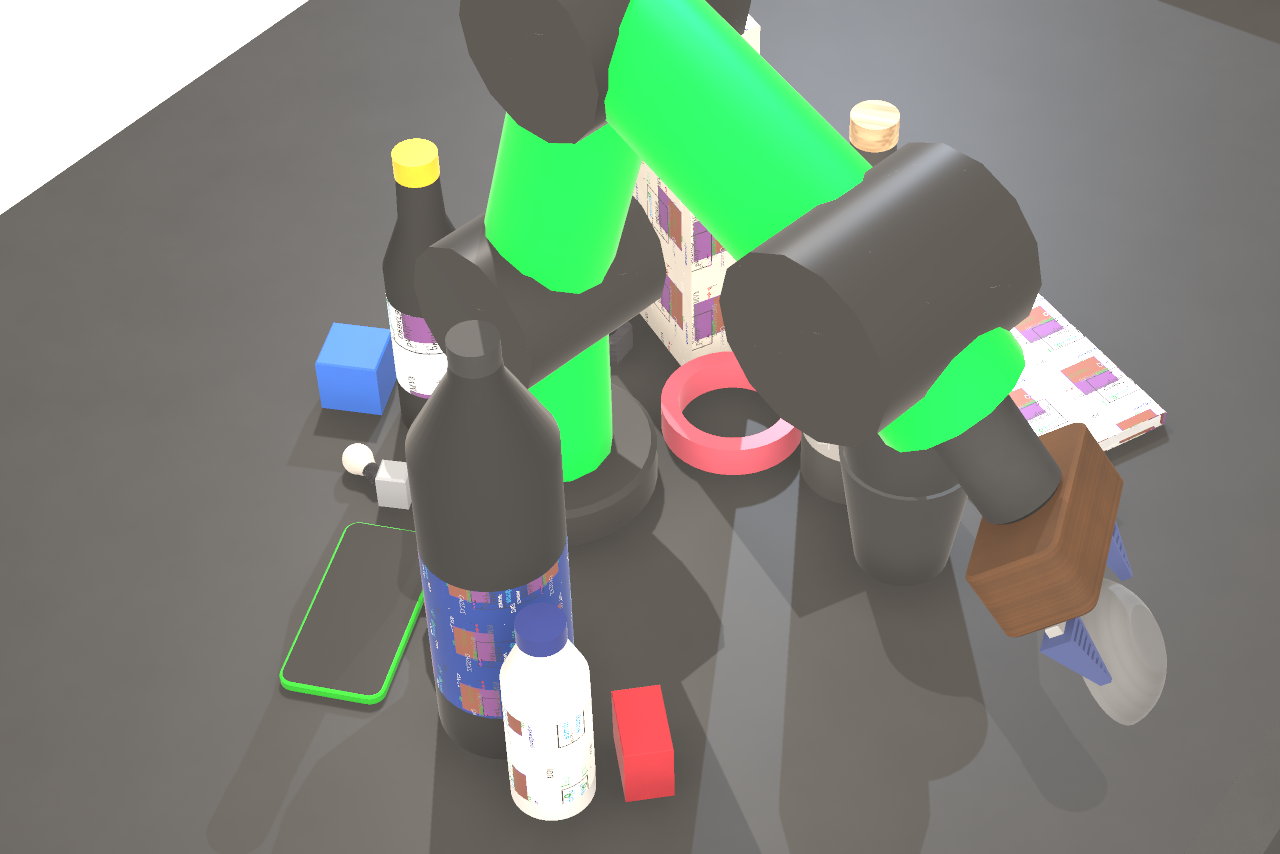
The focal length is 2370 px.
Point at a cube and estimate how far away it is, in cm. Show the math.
Position in the image: (356, 369)
Edge pixels: (351, 410), (361, 326)
Apparent span = √((361 − 351)² + (410 − 326)²) = 85 px
Physical span ≈ 6.0 cm
Depth = focal length × physical span / apparent span = 2370 × 6.0 / 85 = 167.3 cm
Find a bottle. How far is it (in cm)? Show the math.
Position in the image: (484, 527)
Edge pixels: (417, 548), (566, 530)
Apparent span = √((566 − 417)² + (548 − 530)²) = 150 px
Physical span ≈ 8.6 cm
Depth = focal length × physical span / apparent span = 2370 × 8.6 / 150 = 135.9 cm
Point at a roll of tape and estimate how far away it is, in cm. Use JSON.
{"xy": [713, 446], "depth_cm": 162.8}
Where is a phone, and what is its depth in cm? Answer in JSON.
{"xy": [358, 617], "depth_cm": 154.4}
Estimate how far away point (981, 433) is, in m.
1.199
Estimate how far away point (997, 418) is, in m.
1.200
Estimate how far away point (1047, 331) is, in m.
1.720
